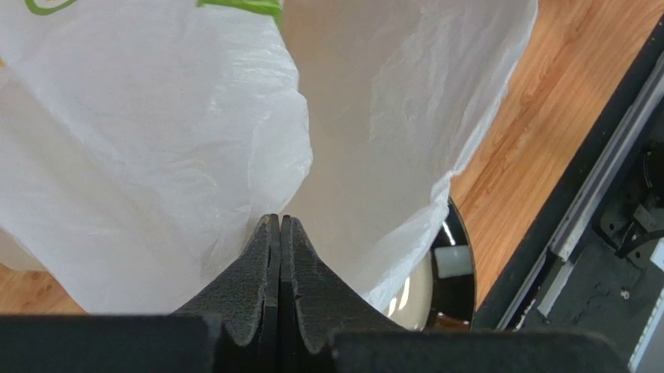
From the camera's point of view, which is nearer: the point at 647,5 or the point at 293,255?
The point at 293,255
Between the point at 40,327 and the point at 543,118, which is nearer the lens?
The point at 40,327
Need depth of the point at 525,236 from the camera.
Approx. 46.3cm
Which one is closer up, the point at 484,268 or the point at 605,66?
The point at 484,268
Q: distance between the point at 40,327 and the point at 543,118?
Approx. 51.1cm
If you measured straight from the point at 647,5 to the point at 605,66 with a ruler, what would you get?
Approx. 10.8cm
